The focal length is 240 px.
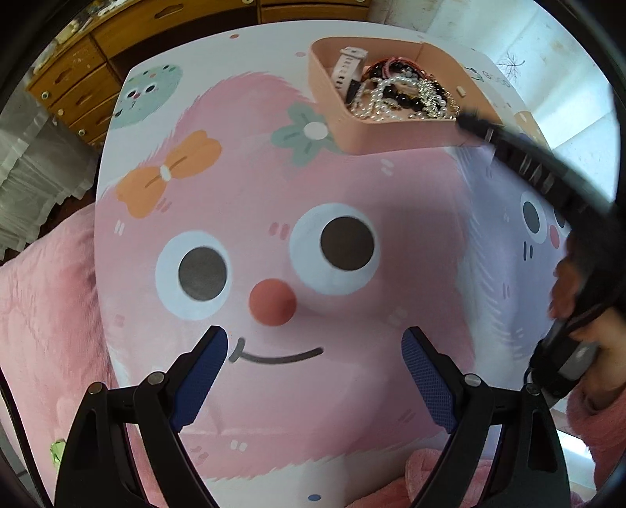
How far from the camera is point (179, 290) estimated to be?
167 millimetres

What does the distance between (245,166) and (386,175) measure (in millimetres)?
117

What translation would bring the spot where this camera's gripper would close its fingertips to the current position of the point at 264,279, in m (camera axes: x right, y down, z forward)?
(-0.034, -0.025, 0.042)

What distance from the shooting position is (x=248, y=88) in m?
0.19

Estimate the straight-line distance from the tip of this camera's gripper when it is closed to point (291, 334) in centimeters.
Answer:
4.4

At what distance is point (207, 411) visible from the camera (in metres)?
0.16

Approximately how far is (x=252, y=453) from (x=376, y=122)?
27.9 cm

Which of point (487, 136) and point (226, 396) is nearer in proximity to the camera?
point (487, 136)

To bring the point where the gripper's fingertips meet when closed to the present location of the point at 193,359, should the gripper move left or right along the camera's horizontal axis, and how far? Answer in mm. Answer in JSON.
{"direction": "left", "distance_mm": 47}

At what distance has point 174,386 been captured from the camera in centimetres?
6.7

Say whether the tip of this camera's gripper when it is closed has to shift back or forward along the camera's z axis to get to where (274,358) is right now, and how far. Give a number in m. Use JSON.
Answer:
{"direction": "forward", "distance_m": 0.036}

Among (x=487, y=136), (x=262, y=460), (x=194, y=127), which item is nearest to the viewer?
(x=487, y=136)

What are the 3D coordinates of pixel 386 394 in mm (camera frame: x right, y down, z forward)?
(60, 105, 168)

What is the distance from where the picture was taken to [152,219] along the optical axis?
0.564 feet

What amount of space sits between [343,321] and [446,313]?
0.09 m

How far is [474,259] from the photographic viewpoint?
185 mm

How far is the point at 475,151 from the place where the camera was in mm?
201

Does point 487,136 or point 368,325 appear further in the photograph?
point 368,325

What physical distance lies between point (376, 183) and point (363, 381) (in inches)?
6.25

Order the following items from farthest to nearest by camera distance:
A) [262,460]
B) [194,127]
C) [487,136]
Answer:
1. [194,127]
2. [262,460]
3. [487,136]

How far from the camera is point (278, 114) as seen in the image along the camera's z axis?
7.45 inches

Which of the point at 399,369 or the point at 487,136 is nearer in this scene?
the point at 487,136

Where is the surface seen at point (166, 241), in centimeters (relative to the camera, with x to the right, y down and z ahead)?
(-11.8, -1.9, 17.1)

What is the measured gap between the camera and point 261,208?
7.02 inches

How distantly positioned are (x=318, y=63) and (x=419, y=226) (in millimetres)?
164

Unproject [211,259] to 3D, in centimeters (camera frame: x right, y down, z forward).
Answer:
(-7.5, -0.4, 17.2)

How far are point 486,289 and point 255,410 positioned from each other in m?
0.23
